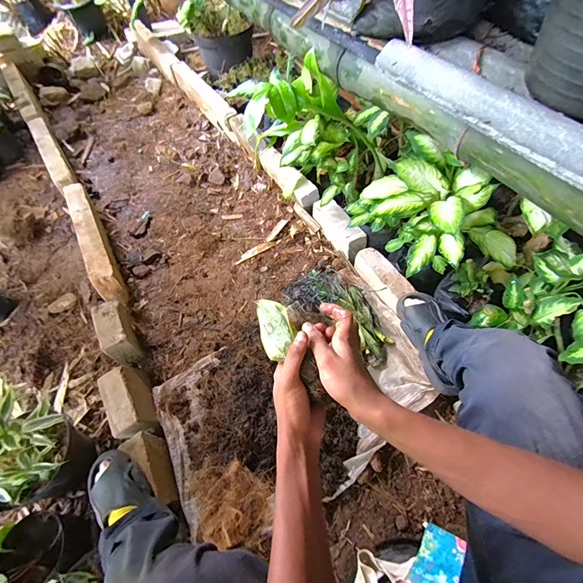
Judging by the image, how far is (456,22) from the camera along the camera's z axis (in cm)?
43.1

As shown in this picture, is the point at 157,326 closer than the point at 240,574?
No

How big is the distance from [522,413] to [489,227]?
0.654 metres

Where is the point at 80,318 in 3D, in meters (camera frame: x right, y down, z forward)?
(-0.808, 0.104, 1.211)

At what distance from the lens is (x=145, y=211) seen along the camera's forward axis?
58.06 inches

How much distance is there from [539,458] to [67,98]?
2.776 m

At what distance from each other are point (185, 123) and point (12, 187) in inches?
38.58

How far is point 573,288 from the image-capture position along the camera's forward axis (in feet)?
2.440

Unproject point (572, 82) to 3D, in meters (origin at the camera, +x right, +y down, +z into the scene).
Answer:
(0.270, -0.201, 0.302)

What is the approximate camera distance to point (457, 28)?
0.438 m

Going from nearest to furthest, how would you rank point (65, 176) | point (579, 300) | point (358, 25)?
1. point (358, 25)
2. point (579, 300)
3. point (65, 176)

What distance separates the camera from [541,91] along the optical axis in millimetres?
337

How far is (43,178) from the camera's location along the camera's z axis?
1.684 m

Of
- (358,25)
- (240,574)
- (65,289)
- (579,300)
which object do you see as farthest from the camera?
(65,289)

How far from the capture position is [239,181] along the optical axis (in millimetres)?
1573

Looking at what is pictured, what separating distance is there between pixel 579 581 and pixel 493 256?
677 mm

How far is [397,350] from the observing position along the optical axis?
3.221ft

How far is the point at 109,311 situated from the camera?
100.8cm

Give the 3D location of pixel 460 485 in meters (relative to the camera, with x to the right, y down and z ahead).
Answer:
(0.170, 0.194, 0.316)

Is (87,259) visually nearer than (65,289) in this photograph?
Yes

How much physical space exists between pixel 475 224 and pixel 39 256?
1.693 meters

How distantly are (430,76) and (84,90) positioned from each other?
8.225 ft

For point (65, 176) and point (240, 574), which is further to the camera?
point (65, 176)
